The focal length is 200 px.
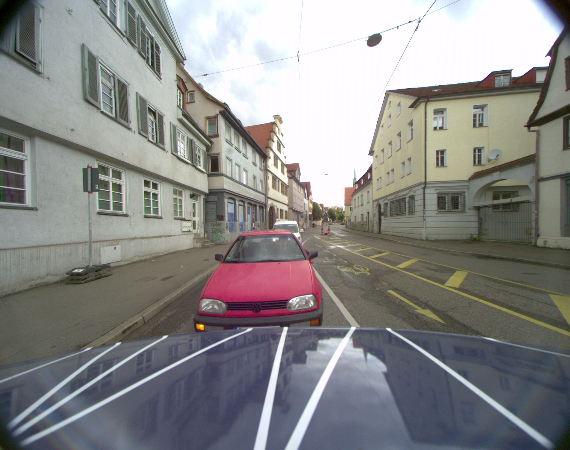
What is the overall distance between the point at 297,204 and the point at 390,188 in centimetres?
2095

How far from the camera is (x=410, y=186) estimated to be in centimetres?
1722

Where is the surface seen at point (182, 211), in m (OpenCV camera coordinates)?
(-5.77, -0.87, 11.16)

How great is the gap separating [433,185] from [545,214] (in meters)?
6.05

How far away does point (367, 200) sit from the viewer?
3054 cm

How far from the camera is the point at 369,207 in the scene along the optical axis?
2961cm

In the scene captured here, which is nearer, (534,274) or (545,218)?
(534,274)

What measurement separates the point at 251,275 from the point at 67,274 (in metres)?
5.54

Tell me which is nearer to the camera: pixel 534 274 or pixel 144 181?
pixel 534 274

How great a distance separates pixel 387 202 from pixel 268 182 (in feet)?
45.6

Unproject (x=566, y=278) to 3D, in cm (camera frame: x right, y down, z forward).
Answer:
(813, 149, 581)

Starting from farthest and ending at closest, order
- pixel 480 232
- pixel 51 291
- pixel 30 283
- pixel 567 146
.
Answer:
pixel 480 232
pixel 567 146
pixel 51 291
pixel 30 283

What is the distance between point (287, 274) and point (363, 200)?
109 feet

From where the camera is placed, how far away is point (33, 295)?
4.48 meters

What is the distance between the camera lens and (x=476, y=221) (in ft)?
48.7

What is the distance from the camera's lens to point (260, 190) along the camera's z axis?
22268mm

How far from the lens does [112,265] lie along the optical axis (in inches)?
255

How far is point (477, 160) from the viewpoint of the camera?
17.8 meters

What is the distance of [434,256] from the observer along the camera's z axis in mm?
9753

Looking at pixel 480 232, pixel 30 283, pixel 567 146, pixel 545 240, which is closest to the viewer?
pixel 30 283

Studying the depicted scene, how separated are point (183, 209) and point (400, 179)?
736 inches

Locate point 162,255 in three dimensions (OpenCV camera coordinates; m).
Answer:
(-5.58, 1.27, 9.06)
